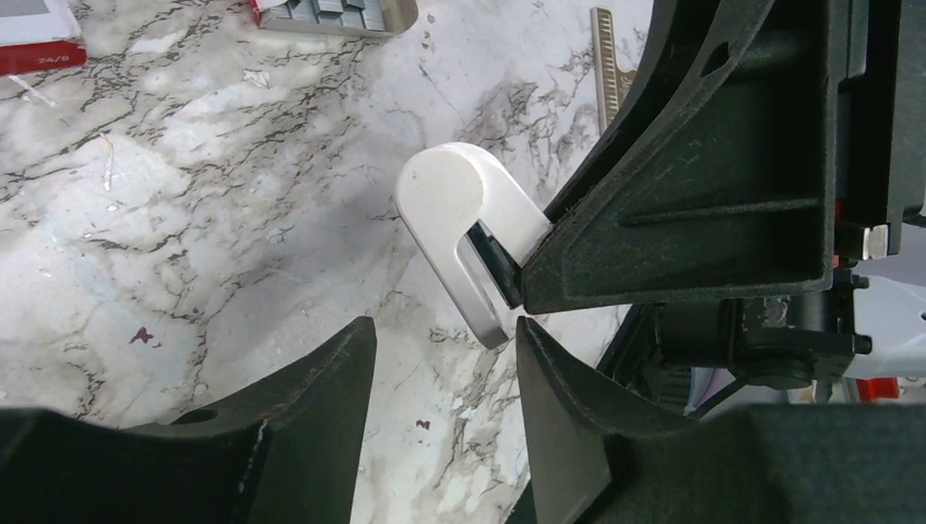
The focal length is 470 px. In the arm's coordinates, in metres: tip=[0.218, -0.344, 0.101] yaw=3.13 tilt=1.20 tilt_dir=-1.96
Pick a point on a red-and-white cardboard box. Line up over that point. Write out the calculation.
Red-and-white cardboard box: at (39, 30)
Spot straight below the gripper: (444, 327)
Gap right in the picture ~ -0.103 m
Gap up in the picture ~ 0.088 m
Picture right, in the arm's axes = (cos(yaw), sin(yaw)) = (cos(3.13), sin(3.13)) = (-1.000, 0.012)
Picture up, in the arm's axes = (-sin(yaw), cos(yaw)) = (-0.012, -1.000)
Move = gap right * picture right + gap up * picture up = -0.103 * (-1.000, 0.012) + 0.088 * (-0.012, -1.000) = (0.102, -0.089) m
New position = tip + move = (0.218, -0.344) + (0.102, -0.089) = (0.320, -0.433) m
Length of the move = sqrt(0.102**2 + (-0.089)**2) = 0.135 m
Lined up before the move (within 0.02 m)? 0.135 >= 0.02, so no
